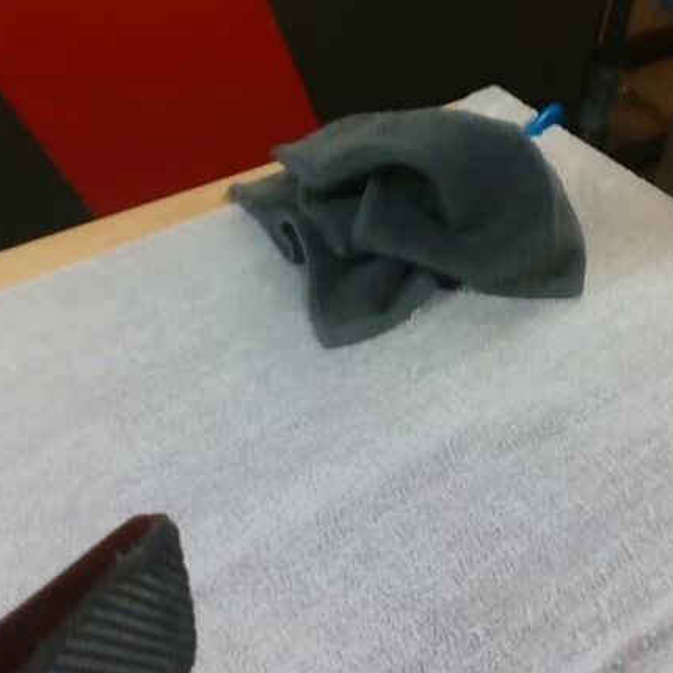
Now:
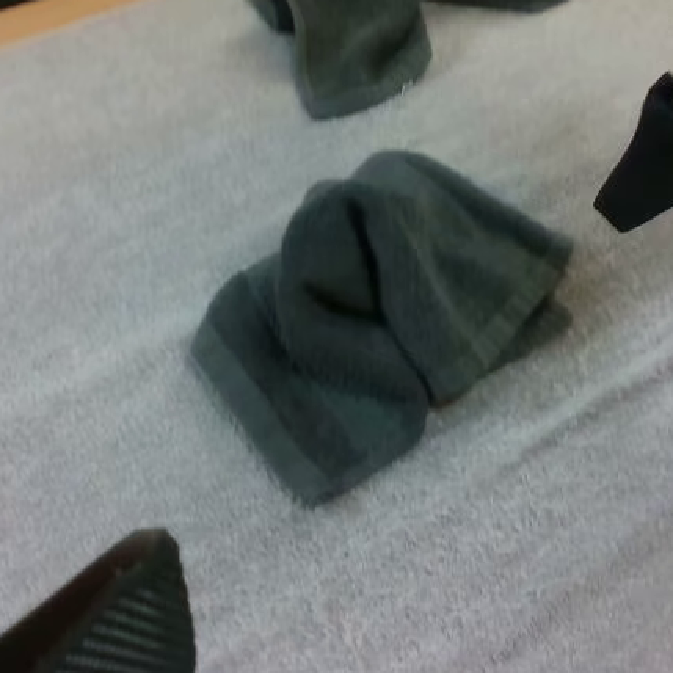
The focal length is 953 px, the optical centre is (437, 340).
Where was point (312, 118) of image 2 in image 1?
[325, 347]
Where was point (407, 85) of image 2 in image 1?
[415, 312]
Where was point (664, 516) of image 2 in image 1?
out of view
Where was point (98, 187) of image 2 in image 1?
[112, 425]
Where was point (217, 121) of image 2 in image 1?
[231, 353]
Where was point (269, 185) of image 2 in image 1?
[282, 418]
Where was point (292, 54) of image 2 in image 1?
[304, 283]
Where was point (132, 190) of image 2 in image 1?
[146, 427]
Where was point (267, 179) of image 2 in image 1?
[280, 411]
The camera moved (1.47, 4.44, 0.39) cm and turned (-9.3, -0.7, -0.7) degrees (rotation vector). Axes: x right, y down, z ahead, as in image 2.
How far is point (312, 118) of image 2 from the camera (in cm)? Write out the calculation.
Match in image 1: (325, 347)
Lens distortion: small
Corrected for the turn = (325, 347) rotated by (9.3, 0.7, 0.7) degrees = (336, 190)
Parallax in y = 190 - 118 = 72 px
Pixels from centre = 190 - 340 = -150 px
Depth = (focal length * move down - pixels from centre * move ahead) / parallax = (953 * 4.44 - (-150) * 0.39) / 72 = (4231.32 - (-58.5)) / 72 = 4289.82 / 72 = 59.6 cm
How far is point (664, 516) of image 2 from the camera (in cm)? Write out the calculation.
Match in image 1: out of view, so can't triangulate
Estimated depth: about 46.9 cm
